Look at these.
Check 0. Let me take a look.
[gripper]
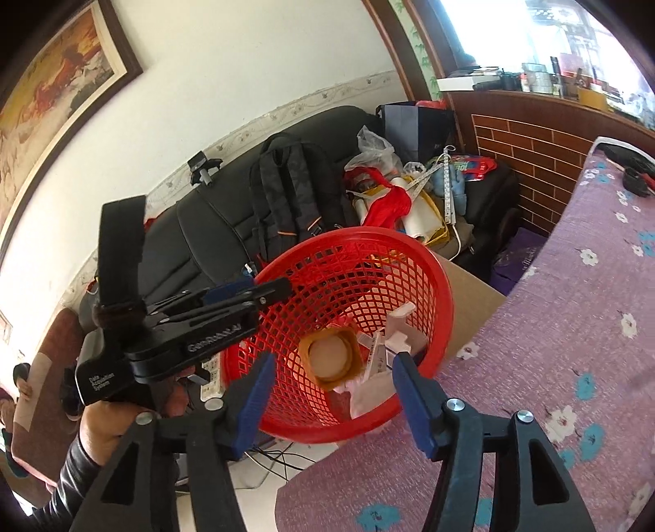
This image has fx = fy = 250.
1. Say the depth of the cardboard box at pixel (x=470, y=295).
approx. 349 millimeters
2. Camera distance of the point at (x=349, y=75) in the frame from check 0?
approx. 998 millimeters
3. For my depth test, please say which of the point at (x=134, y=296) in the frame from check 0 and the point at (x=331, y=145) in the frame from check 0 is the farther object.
the point at (x=331, y=145) in the frame from check 0
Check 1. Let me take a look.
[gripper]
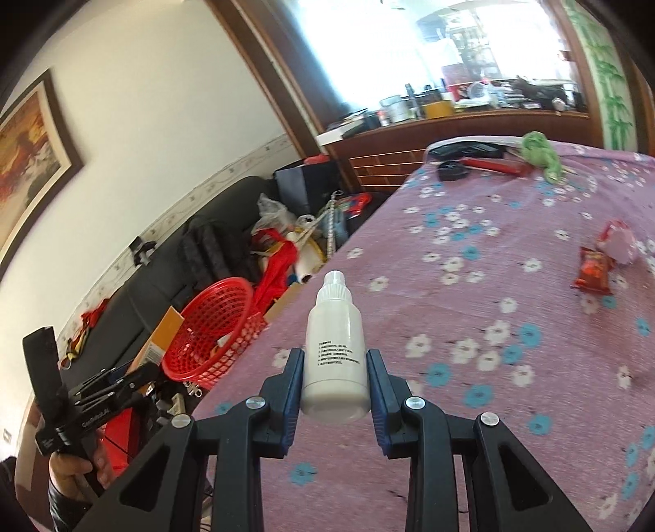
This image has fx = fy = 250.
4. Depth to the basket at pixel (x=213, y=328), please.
approx. 467 millimeters
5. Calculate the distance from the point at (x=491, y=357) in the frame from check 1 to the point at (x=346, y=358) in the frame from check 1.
approx. 156 millimeters
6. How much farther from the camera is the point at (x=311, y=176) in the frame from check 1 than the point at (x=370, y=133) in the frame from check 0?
302 millimeters
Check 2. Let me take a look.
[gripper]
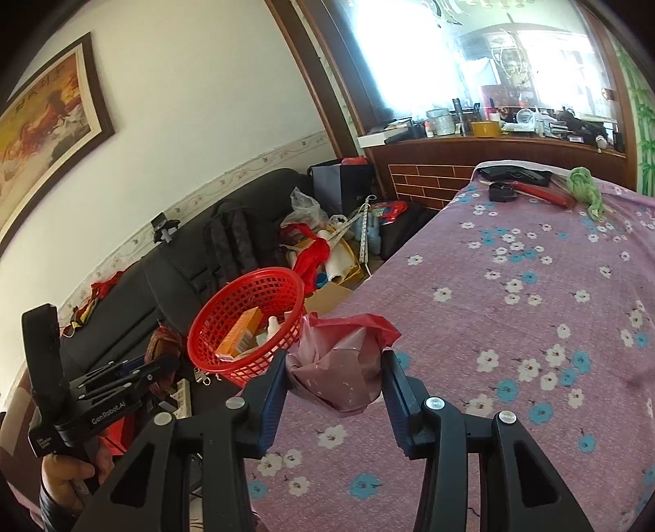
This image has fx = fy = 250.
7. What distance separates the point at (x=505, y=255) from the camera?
approx. 297 millimeters
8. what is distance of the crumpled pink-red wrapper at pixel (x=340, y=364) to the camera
approx. 91 millimeters
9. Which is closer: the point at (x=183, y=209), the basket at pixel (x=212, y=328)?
the basket at pixel (x=212, y=328)
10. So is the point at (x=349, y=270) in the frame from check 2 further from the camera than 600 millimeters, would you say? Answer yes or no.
yes
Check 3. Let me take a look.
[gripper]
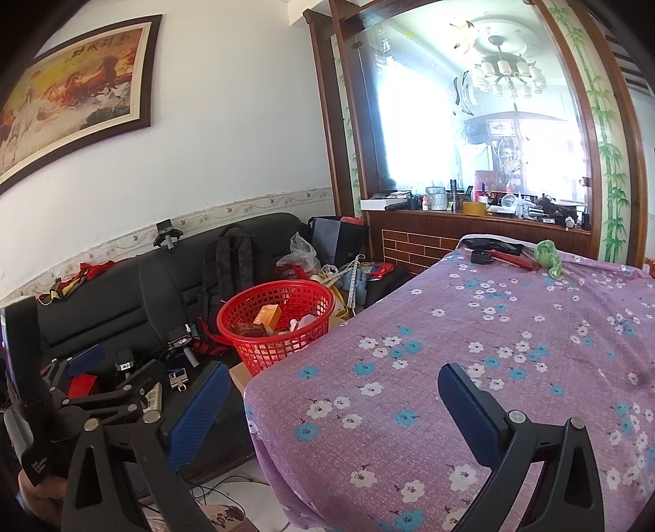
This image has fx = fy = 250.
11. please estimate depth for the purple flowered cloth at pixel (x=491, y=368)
approx. 257 millimeters
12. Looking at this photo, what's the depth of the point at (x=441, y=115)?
approx. 984 millimeters
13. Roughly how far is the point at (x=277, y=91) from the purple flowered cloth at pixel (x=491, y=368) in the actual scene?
approx. 1902 millimeters
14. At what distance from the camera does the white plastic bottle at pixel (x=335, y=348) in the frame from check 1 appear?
approx. 101 millimeters
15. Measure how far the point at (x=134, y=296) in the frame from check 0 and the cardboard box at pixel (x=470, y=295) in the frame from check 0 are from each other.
approx. 404 millimeters
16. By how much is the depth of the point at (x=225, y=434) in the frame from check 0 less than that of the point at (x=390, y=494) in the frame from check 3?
78 millimeters
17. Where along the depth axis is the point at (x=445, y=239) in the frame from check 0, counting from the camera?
approx. 631 millimeters
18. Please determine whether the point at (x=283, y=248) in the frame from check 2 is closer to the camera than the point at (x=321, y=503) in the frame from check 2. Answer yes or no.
no
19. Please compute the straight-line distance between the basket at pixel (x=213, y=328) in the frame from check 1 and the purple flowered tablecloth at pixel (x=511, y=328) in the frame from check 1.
approx. 493 millimeters
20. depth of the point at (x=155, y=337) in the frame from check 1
approx. 220 millimeters
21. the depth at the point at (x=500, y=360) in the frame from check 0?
approx. 143 millimeters
